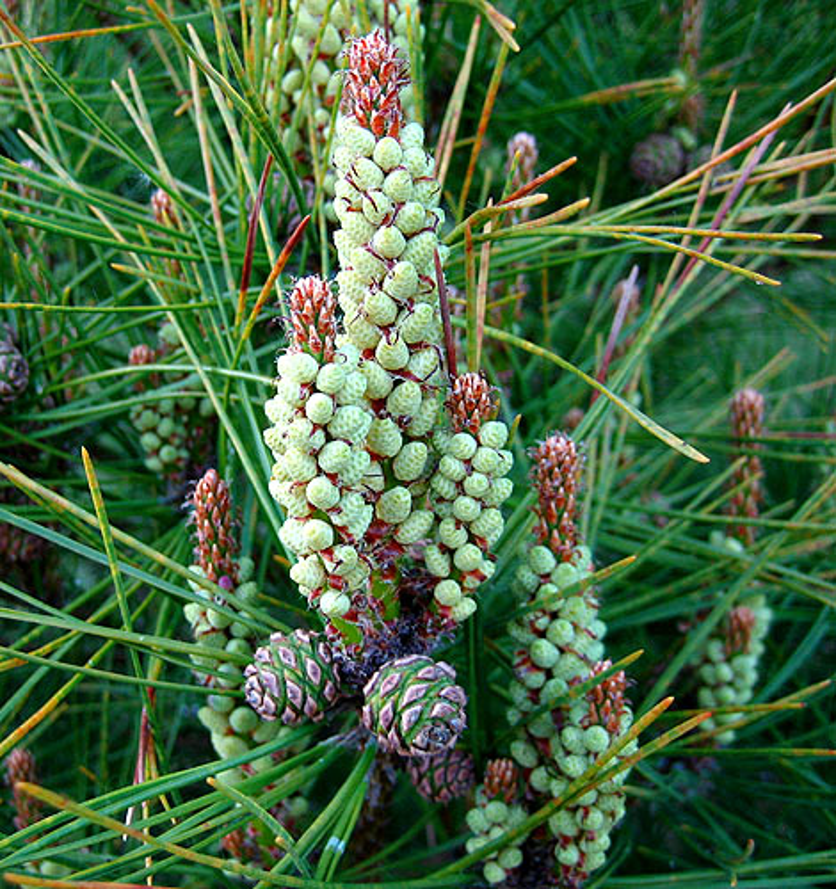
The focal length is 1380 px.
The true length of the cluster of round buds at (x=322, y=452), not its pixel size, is 2.1 inches.
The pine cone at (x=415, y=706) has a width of 0.7 inches.
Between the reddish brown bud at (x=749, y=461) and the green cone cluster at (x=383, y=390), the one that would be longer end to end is the green cone cluster.
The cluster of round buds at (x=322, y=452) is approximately 0.7 inches in width.
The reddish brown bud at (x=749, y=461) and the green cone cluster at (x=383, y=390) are 6.3 inches apart.
